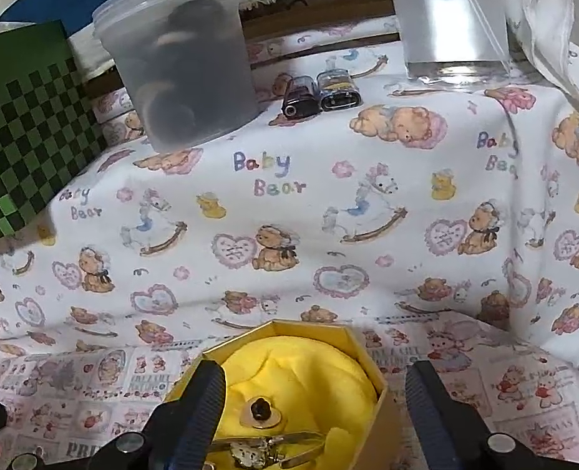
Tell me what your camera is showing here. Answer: My gripper is over a yellow-lined box holding small shiny items, on a white patterned cloth with containers and other objects further back.
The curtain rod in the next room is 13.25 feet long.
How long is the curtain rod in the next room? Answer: 13.25 feet
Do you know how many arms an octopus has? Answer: An octopus has eight arms.
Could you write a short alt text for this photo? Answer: Robot gripper reaching toward an open box with a yellow lining on a cloth with a nursery print.
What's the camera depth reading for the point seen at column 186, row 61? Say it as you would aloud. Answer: Twenty centimetres
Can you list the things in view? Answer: I can see a printed cloth, a box with a yellow lining and small shiny items inside, a greyish plastic container, a silvery container, two small dark objects, a green and black checkered item and my dark gripper fingers.
